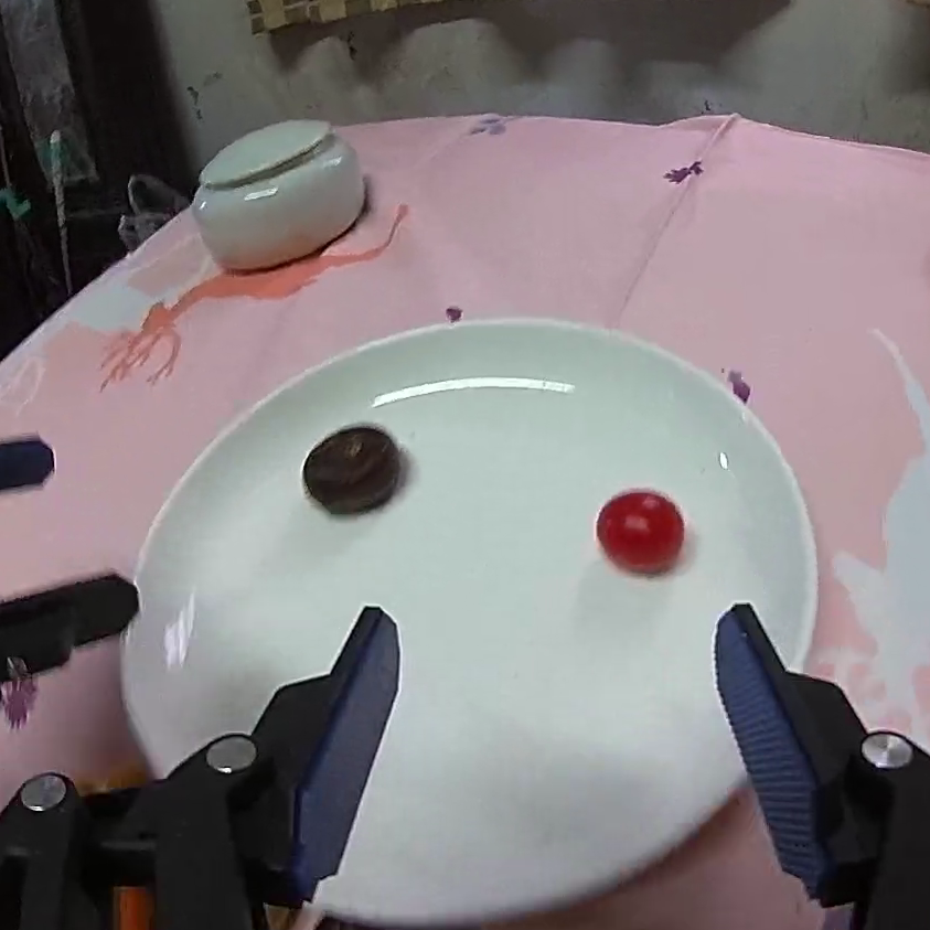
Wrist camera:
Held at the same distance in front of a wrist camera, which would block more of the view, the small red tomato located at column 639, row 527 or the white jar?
the white jar
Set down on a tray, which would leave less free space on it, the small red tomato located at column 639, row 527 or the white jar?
the white jar
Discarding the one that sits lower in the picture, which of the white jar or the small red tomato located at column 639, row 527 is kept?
the white jar
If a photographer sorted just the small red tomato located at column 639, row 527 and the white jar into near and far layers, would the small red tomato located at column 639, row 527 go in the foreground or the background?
the foreground
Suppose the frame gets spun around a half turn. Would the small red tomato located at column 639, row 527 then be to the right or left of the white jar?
left
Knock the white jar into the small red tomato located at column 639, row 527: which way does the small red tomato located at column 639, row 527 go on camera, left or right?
right
